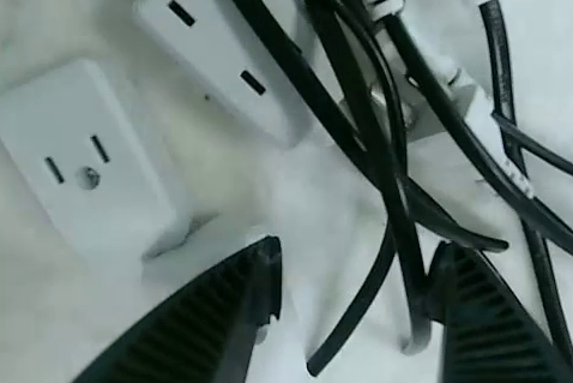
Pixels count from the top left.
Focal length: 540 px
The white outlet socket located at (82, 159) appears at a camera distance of 5.0 inches.
